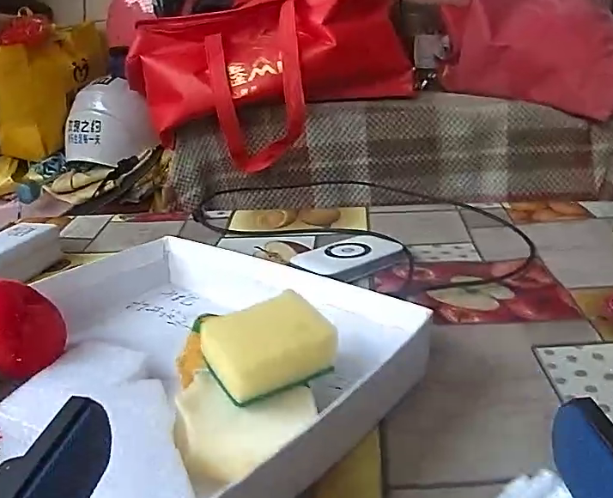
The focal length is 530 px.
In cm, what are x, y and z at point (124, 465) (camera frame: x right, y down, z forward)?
(-7.7, 9.0, 20.0)

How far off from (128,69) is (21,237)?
14.52 inches

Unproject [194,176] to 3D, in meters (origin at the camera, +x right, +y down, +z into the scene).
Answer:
(-0.164, -0.106, 0.759)

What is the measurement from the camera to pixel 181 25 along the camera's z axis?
0.707 m

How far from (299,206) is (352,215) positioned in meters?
0.171

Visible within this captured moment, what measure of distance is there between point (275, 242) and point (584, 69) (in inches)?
17.89

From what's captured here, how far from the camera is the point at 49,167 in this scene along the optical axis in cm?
87.1

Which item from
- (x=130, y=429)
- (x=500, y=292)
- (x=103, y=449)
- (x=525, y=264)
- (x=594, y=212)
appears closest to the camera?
(x=103, y=449)

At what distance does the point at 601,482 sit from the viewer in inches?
3.24

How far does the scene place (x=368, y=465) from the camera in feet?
0.762

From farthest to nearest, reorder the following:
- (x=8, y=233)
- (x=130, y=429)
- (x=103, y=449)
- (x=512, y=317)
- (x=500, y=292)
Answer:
(x=8, y=233)
(x=500, y=292)
(x=512, y=317)
(x=130, y=429)
(x=103, y=449)

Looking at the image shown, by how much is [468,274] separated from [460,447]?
0.220 meters

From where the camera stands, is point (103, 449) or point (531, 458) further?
point (531, 458)

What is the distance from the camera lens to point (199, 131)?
73.5cm

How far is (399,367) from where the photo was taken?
0.256 meters

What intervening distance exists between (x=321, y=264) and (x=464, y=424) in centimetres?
21.2

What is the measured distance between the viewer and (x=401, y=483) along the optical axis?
8.60 inches

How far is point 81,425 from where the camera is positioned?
0.096m

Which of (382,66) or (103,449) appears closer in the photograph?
(103,449)

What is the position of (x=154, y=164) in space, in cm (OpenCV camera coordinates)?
(-25.0, -13.8, 83.6)

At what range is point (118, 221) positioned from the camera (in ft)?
2.055

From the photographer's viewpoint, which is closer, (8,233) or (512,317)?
(512,317)

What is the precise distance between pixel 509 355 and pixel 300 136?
43.5 centimetres
